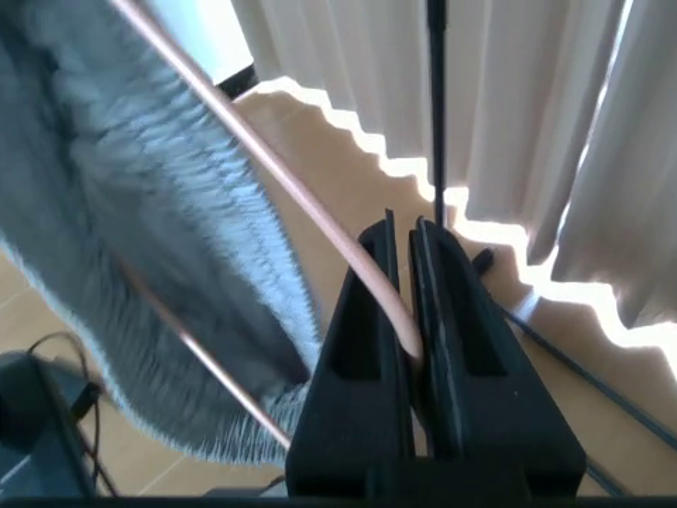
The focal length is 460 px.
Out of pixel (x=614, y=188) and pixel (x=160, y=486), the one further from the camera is pixel (x=160, y=486).
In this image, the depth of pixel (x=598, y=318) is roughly 107.5 cm.
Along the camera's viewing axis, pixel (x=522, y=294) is 117.4 cm out.
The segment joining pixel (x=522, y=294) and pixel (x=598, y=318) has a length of 18.9 cm.
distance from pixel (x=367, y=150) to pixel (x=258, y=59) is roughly 48.0 cm
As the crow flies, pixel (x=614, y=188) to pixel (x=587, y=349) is 43.6 cm.
